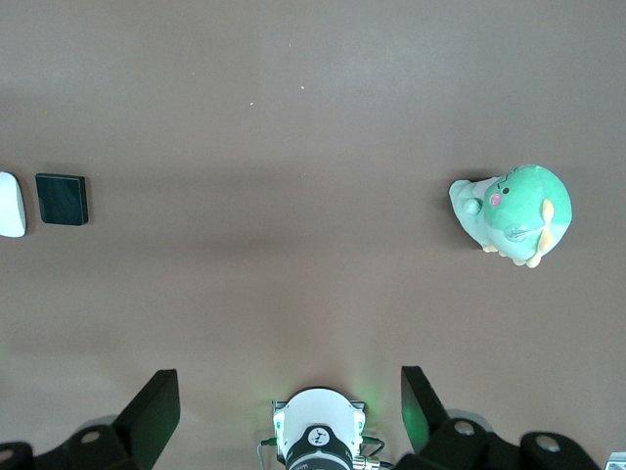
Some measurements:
Question: Compute the depth of the point at (396,129) in camera coordinates. Measure in millimetres.
Answer: 602

Question: Compute the depth of the point at (195,404) in camera coordinates. Measure in millimetres.
Answer: 781

Question: Compute the depth of the point at (88,331) in camera coordinates. Measure in millimetres.
Answer: 726

Question: Compute the depth of the point at (321,230) in camera coordinates. Measure in millimetres.
Answer: 657

